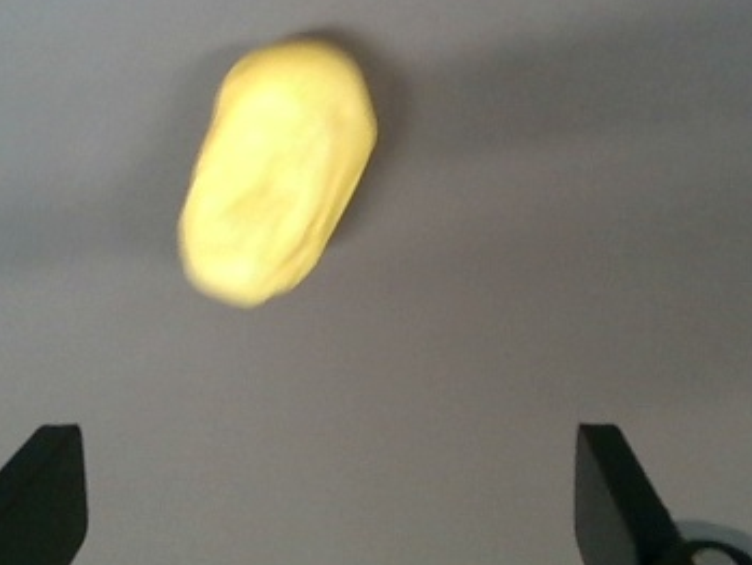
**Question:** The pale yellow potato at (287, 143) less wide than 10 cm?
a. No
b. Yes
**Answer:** b

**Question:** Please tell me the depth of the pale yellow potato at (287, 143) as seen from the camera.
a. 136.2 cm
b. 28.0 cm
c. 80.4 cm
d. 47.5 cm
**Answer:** b

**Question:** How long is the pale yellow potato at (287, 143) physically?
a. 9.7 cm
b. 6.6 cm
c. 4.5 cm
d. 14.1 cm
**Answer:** a

